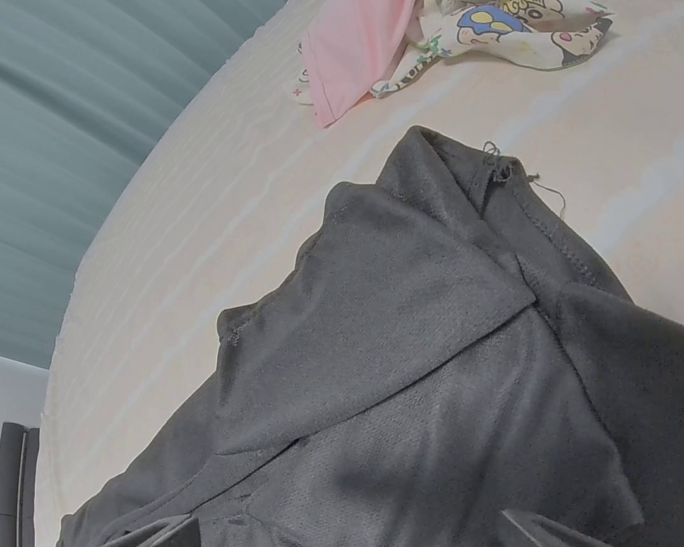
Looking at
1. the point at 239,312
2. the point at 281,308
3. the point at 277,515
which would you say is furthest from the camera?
the point at 239,312

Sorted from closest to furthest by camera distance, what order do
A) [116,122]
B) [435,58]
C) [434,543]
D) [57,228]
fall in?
[434,543], [435,58], [116,122], [57,228]

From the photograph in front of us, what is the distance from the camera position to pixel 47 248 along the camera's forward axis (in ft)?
4.676

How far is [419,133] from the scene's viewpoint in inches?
6.34

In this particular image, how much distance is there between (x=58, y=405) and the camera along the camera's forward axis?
60.0 centimetres

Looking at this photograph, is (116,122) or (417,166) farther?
(116,122)

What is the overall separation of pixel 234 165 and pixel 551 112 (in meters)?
0.327

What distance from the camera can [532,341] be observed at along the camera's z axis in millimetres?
99

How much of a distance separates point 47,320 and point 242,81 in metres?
2.097

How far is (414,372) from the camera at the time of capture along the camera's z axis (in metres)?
0.115

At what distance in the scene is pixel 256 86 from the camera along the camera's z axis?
510 mm

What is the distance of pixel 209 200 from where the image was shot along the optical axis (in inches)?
15.09

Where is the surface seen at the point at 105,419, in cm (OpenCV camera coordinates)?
(-30.8, 17.1, 33.4)

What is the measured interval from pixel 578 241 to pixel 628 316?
0.139 feet

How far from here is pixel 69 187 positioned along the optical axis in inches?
51.28

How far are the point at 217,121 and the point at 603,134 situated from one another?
587mm

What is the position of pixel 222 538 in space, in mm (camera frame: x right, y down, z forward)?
(-68, 143, 136)

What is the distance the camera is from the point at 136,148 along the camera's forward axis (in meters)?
1.329

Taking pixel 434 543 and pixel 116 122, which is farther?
pixel 116 122

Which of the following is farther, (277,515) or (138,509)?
(138,509)

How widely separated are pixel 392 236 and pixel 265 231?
143mm

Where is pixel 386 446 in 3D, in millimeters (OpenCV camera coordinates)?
(17, 65, 112)
